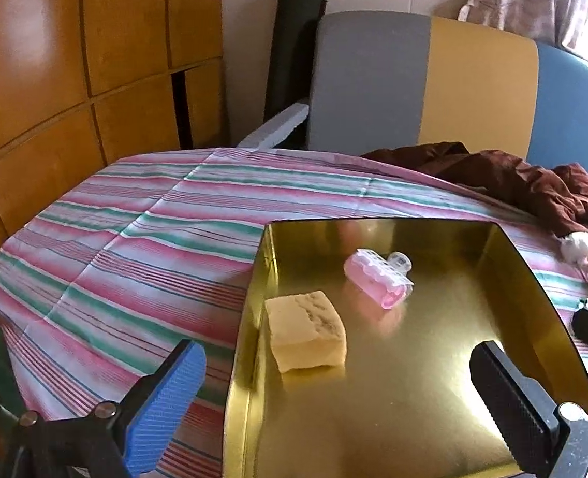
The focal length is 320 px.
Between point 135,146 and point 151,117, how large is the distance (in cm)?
12.1

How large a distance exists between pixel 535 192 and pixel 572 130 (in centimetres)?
69.1

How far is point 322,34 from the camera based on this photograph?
925 mm

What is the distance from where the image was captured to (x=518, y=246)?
0.37 m

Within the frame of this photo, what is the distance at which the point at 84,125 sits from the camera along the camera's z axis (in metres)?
0.71

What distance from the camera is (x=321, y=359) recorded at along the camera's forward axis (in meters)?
0.25

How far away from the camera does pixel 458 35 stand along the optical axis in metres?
0.77

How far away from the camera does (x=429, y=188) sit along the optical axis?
1.634ft

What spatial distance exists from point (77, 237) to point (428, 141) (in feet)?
3.20

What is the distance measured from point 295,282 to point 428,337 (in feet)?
0.50

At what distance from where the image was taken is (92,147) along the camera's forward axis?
762mm

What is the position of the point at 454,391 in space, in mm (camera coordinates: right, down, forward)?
(133, 131, 223)

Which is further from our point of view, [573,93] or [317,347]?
[573,93]

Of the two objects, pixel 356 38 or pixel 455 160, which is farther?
pixel 356 38

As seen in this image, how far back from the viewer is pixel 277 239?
1.188ft

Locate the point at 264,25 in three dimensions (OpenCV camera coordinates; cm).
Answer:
(-15.9, -93.0, 116.0)

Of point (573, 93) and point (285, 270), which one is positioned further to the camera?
point (573, 93)

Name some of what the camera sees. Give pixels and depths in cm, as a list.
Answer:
- yellow sponge (306, 337): 24.1 cm
- pink hair roller (379, 278): 29.5 cm
- gold tray (391, 472): 17.8 cm
